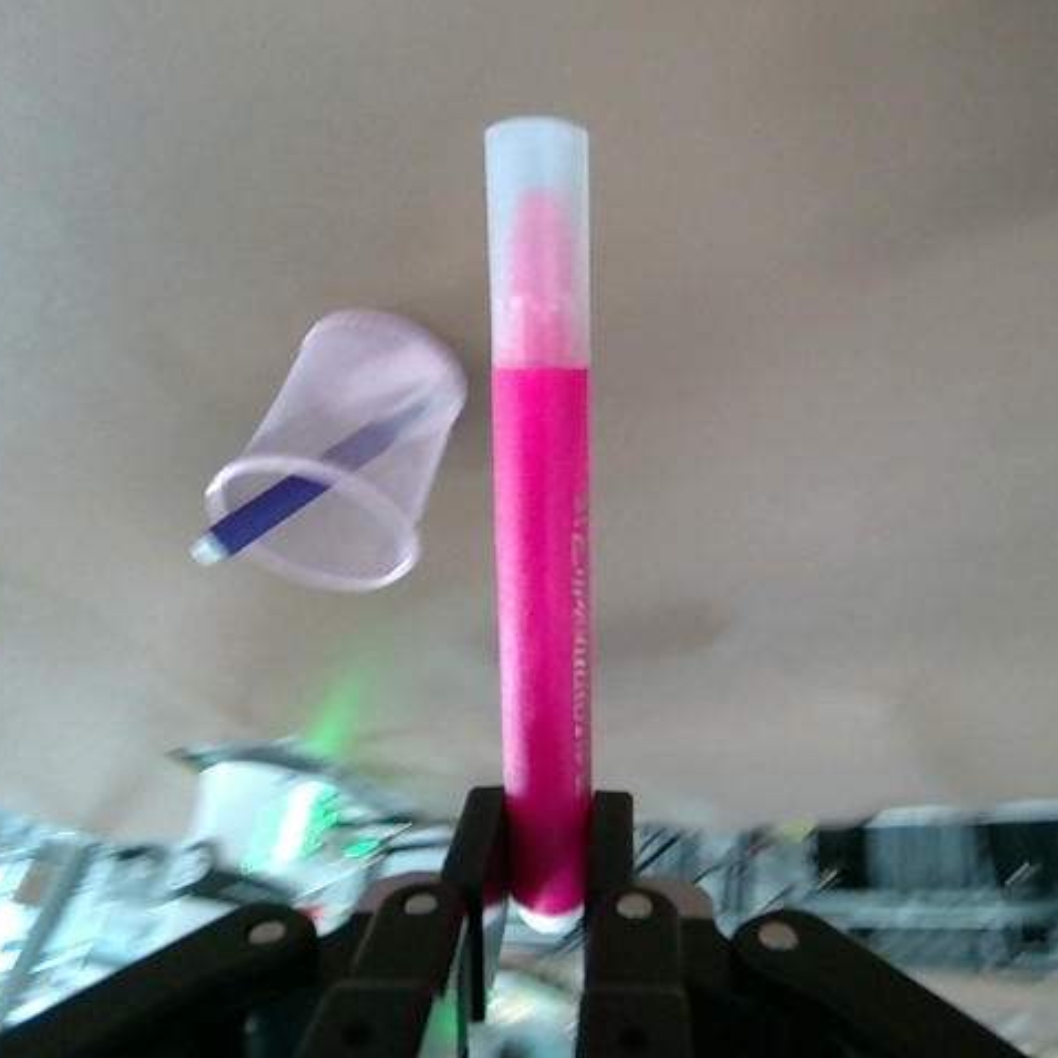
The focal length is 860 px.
true width of the hot pink pen (centimeters)	1.5
est. length of the hot pink pen (centimeters)	12.7
